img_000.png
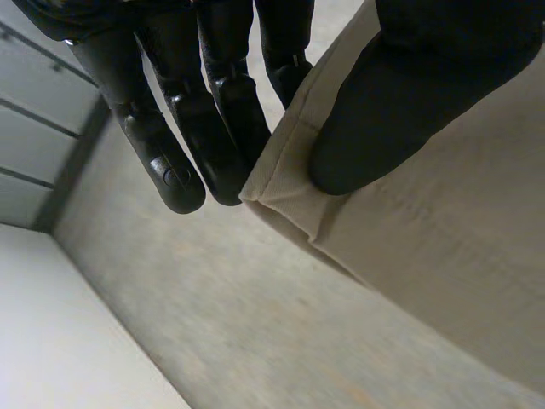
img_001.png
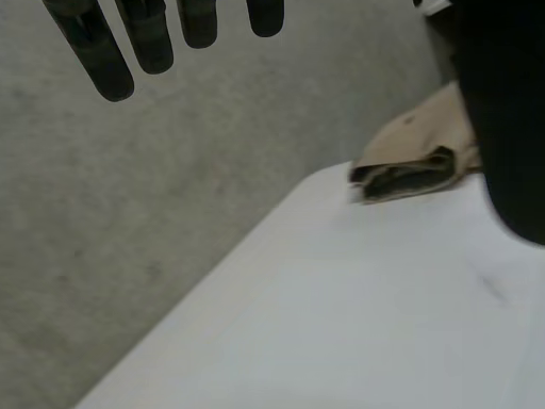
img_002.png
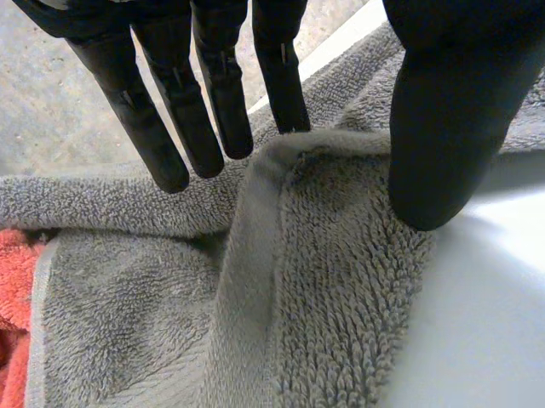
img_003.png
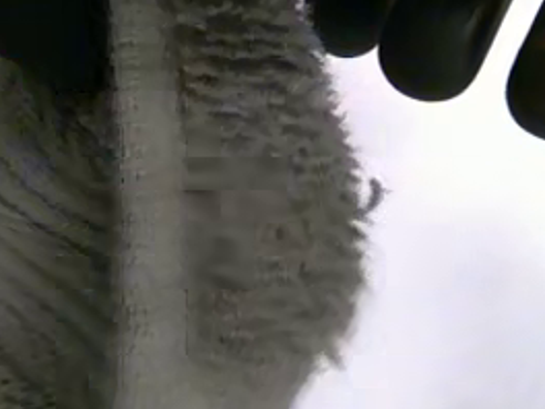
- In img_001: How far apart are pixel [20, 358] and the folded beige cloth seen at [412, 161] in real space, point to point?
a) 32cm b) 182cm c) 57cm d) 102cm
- c
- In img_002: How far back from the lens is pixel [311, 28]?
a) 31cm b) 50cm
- b
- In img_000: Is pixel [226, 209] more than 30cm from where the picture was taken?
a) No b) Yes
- b
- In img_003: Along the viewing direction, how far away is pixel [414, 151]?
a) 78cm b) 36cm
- b
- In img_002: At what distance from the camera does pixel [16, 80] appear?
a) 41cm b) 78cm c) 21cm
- a
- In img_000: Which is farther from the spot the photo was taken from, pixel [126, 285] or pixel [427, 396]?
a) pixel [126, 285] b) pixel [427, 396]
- a
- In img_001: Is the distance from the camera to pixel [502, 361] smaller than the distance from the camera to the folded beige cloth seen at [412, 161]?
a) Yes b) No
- a
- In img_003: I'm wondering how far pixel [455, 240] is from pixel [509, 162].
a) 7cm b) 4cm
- a
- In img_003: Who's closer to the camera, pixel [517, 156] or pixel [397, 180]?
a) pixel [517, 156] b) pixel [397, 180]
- b
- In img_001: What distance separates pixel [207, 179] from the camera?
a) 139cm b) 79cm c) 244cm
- b
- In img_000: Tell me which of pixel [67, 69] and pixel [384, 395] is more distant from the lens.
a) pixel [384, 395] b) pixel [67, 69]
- b
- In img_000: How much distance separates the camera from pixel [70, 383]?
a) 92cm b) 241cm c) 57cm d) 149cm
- c
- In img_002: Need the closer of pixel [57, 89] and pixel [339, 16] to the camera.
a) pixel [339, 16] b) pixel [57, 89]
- b
